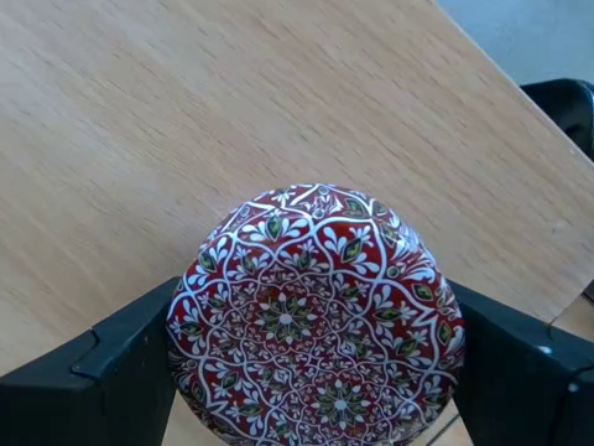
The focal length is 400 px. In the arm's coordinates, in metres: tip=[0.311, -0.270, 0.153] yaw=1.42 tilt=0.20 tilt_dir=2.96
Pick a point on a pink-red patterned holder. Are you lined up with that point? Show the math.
Pink-red patterned holder: at (314, 315)
Spot straight below the gripper: (314, 293)
Error right in the picture ≈ -0.003 m
Error up in the picture ≈ 0.006 m (measured in the arm's xy plane; from this camera angle, the point appears below the landing spot)
Picture right, in the arm's axes = (cos(yaw), sin(yaw)) = (cos(1.42), sin(1.42)) = (0.150, 0.989)
Picture up, in the arm's axes = (-sin(yaw), cos(yaw)) = (-0.989, 0.150)
Move = error right × picture right + error up × picture up = -0.003 × (0.150, 0.989) + 0.006 × (-0.989, 0.150) = (-0.006, -0.002) m
Goal = tip + move = (0.311, -0.270) + (-0.006, -0.002) = (0.305, -0.272) m
Distance to move = √((-0.006)² + (-0.002)²) = 0.006 m
Lined up (within 0.02 m)? 0.006 < 0.02, so yes
